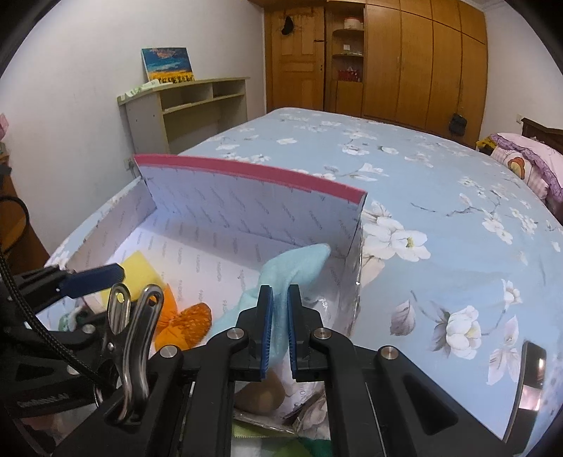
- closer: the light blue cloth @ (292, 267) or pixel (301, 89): light blue cloth @ (292, 267)
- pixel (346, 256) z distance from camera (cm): 20.6
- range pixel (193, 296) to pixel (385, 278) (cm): 18.6
